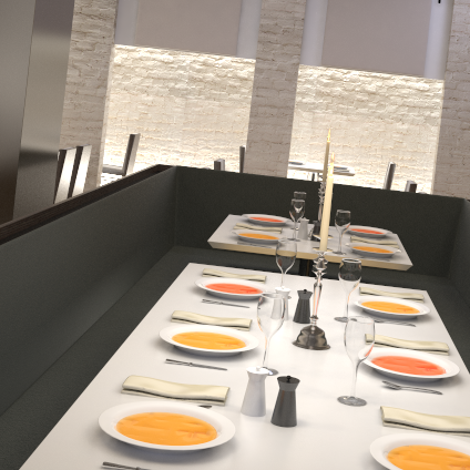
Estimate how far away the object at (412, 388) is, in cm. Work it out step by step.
Opposite edges: (382, 384), (442, 394)
True span ~ 17.8 cm
Apparent span = sqrt((442 - 382)**2 + (394 - 384)**2) = 61 px
Focal length ~ 980 px
Depth = focal length * true span / apparent span = 980 * 17.8 / 61 = 286.0 cm
